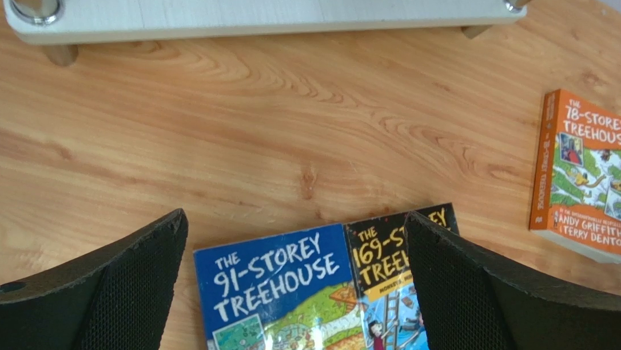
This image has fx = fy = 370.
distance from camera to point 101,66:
309 mm
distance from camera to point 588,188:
474 mm
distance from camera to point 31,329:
61 mm
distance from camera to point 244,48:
361 mm
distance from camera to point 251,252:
302 mm
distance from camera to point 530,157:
488 mm
